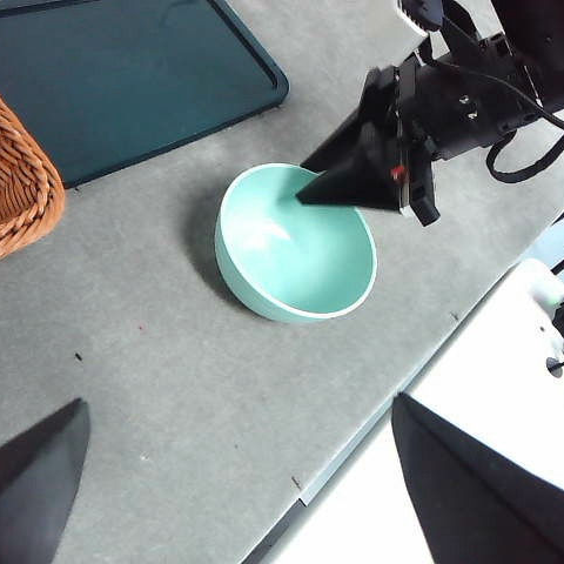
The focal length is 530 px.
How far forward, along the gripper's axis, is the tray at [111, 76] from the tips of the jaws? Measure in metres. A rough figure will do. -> ~0.35 metres.
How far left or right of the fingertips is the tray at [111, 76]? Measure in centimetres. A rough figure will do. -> 11 centimetres to the left.
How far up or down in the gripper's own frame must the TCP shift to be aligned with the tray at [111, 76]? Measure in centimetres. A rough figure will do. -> 8 centimetres up.
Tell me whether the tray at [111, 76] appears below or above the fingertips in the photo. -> Above.
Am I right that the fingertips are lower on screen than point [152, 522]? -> No.
